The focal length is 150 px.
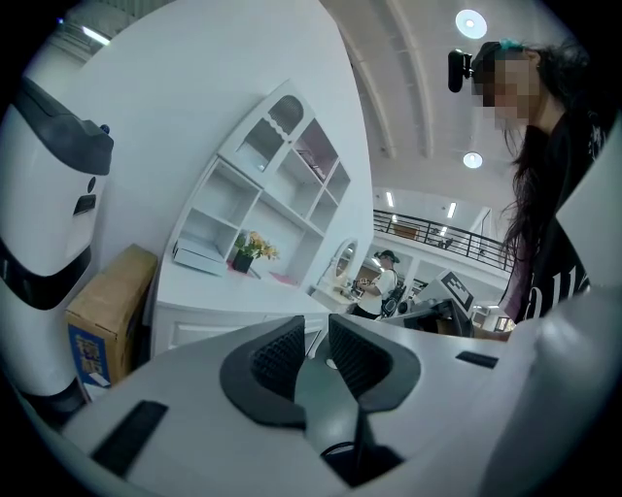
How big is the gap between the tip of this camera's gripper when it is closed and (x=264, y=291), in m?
0.806

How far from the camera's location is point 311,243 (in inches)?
56.55

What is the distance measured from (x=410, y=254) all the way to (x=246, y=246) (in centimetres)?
465.7

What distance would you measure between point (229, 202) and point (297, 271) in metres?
0.855

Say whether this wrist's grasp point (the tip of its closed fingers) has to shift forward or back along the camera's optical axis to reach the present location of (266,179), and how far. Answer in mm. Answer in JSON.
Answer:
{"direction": "forward", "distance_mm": 682}

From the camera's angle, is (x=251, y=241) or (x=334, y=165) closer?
(x=251, y=241)

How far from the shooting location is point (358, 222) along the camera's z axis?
7.712 feet

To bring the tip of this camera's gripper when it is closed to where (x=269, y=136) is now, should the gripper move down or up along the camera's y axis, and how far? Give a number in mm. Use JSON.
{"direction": "up", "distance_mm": 695}

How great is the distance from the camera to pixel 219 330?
443 mm

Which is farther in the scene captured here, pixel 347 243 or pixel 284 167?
pixel 347 243

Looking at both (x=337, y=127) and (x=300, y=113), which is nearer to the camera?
(x=300, y=113)

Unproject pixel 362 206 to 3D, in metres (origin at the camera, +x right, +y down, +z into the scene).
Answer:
(0.796, -0.658, 2.287)

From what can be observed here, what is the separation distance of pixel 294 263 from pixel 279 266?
0.158 m

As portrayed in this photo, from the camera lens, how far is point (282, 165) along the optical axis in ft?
3.619

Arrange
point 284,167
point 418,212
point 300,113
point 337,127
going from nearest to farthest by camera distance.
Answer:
point 300,113 → point 284,167 → point 337,127 → point 418,212

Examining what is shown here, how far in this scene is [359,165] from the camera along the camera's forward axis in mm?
1881

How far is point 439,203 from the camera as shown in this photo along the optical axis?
415.5 centimetres

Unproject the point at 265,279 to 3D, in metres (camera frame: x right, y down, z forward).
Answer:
(-0.359, 0.248, 1.069)

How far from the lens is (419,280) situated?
149.66 inches

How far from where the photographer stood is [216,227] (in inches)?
35.05

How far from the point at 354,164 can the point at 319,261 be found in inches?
54.26

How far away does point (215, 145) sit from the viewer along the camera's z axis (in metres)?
0.634

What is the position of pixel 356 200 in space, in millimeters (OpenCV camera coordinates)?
(640, -689, 2091)

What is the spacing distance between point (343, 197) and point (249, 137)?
1.012 metres

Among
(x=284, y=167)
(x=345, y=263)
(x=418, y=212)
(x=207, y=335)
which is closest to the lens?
(x=207, y=335)

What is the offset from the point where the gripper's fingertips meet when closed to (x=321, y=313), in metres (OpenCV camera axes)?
(0.046, 0.398, 0.831)

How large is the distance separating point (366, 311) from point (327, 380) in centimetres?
94.2
